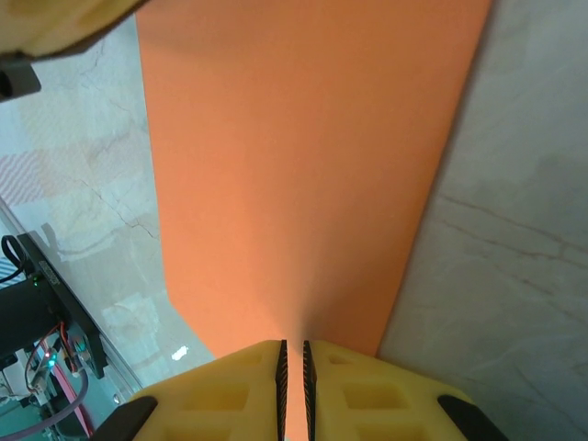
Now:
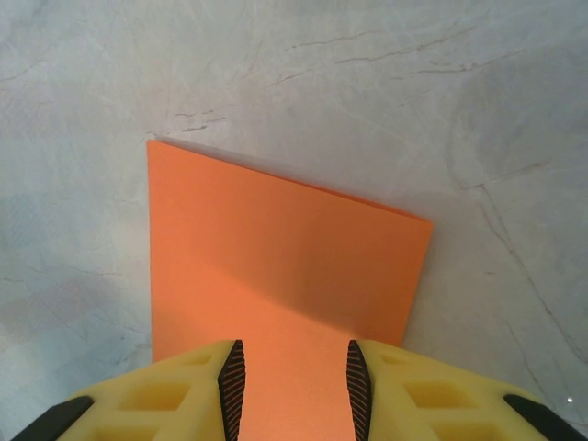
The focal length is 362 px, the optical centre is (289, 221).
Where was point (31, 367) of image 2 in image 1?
[42, 127]
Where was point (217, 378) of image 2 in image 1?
on the gripper
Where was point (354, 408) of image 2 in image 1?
on the gripper
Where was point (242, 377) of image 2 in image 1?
on the gripper
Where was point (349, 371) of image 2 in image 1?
on the gripper
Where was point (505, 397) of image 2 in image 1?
on the gripper
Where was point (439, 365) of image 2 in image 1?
on the gripper
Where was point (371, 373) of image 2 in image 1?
on the gripper
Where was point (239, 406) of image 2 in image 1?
on the gripper
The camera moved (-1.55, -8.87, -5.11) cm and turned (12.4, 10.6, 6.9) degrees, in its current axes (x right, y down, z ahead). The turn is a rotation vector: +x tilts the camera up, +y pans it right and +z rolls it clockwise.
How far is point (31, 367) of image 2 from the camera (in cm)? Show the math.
Same point in image 1: (42, 127)
Lens distortion: small
Without the rotation = (42, 127) rotated by (-12.4, -10.6, -6.9) degrees = (-70, 237)
Disparity in y = 237 − 367 = -130 px
Pixels from centre = 237 − 221 = 16 px
Depth = (focal length × move down − pixels from centre × move ahead) ÷ disparity = (362 × (-8.87) − 16 × (-5.11)) ÷ (-130) = (-3210.94 − (-81.76)) ÷ (-130) = -3129.18 ÷ (-130) = 24.1 cm
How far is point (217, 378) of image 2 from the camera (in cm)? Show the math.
Same point in image 1: it moves with the camera, so can't triangulate
Depth ≈ 7.0 cm
